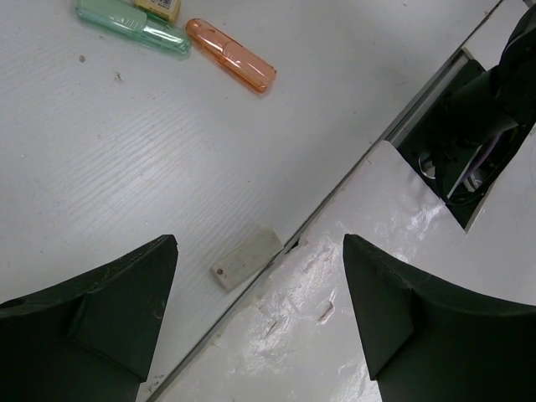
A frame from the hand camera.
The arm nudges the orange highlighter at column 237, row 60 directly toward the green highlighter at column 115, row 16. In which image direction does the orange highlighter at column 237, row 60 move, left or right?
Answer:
left
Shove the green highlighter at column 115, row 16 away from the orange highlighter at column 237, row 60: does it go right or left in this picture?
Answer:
left
